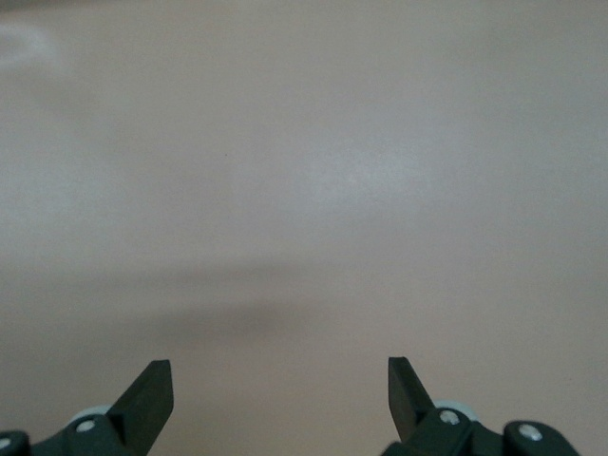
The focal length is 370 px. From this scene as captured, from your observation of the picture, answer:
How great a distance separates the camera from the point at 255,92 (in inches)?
24.06

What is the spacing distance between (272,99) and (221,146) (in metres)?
0.115

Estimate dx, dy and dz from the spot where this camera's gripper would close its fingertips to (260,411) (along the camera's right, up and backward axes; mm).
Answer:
(-68, -257, -472)

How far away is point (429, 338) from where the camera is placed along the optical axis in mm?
627

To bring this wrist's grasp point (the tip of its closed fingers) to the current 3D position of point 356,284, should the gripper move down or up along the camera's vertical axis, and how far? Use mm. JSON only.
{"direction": "down", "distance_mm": 33}

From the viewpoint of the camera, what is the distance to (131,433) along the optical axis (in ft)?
0.383

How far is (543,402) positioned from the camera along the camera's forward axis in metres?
0.630

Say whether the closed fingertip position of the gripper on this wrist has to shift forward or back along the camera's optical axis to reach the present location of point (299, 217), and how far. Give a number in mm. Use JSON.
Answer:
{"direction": "forward", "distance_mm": 456}

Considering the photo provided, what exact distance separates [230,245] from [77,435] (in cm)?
52.9

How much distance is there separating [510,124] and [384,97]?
0.216 metres

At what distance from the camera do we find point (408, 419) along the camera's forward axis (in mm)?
123

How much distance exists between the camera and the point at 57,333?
63.2 centimetres

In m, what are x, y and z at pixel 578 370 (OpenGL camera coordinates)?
(0.468, -0.242, -0.627)

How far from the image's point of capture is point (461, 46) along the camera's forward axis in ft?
1.982

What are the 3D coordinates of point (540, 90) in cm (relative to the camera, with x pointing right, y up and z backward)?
(38.9, 23.1, -60.5)

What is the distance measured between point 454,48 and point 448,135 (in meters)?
0.143

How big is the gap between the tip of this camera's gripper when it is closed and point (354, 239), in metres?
0.468

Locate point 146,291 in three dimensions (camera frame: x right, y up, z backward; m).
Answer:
(-0.274, -0.106, -0.628)

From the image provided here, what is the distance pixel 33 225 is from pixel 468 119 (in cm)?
76.0

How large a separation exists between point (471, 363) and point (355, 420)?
223mm

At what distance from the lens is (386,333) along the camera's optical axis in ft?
2.059

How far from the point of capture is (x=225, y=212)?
24.43 inches
